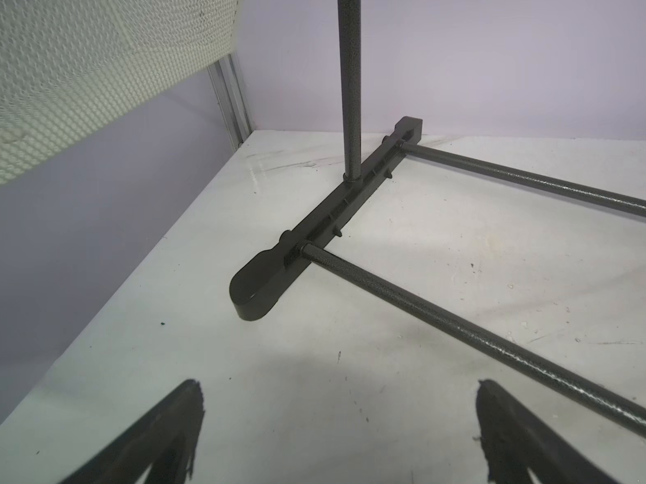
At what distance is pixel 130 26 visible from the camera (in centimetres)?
13.4

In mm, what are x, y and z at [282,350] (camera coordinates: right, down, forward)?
(-27, 69, 193)

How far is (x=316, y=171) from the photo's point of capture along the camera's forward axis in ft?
1.128

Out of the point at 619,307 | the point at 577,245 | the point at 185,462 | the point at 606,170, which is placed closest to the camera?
the point at 185,462

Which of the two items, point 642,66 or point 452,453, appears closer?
point 452,453

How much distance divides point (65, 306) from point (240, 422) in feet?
0.623

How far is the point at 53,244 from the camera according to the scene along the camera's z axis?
241mm

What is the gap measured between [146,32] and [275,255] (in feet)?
0.471

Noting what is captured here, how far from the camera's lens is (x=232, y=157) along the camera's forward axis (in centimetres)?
39.5

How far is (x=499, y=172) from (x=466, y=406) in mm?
228

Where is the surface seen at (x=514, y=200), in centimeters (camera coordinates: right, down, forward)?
(19.2, -3.9, 26.3)

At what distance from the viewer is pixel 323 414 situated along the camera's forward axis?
16.1 centimetres

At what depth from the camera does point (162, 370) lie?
19.7 cm

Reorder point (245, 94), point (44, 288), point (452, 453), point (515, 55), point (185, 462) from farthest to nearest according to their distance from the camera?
1. point (245, 94)
2. point (515, 55)
3. point (44, 288)
4. point (452, 453)
5. point (185, 462)

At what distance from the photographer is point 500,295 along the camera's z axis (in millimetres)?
196

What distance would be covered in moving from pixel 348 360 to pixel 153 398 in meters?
0.126

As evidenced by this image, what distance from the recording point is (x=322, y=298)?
217 mm

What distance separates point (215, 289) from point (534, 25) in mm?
424

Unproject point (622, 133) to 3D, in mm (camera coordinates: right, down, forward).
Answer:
(389, -133, 330)

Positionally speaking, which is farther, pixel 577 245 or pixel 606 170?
pixel 606 170

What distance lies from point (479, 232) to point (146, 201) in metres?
0.339

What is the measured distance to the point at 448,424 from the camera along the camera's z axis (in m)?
0.147

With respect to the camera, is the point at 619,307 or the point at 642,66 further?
the point at 642,66
